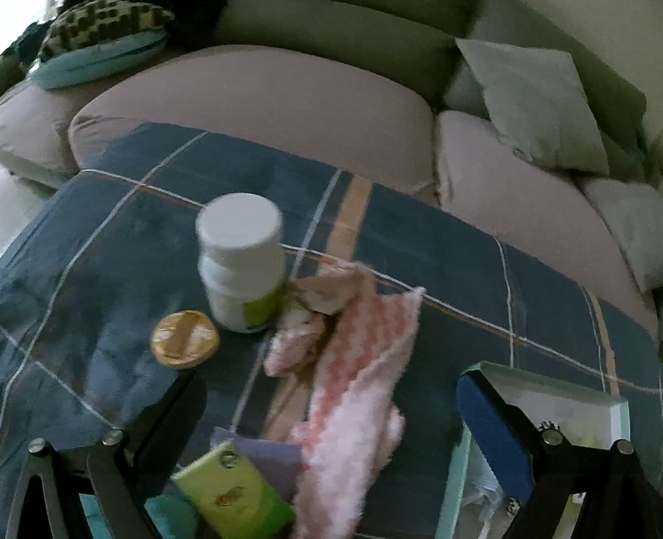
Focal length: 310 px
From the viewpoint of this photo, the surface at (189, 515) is 11.0 centimeters away.
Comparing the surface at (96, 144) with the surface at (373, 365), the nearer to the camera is the surface at (373, 365).
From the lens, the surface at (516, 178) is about 51.8 centimeters away.
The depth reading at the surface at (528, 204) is 47.6 centimeters.
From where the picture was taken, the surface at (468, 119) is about 70.6 centimeters away.
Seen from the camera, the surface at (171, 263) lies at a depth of 24.3 centimeters.
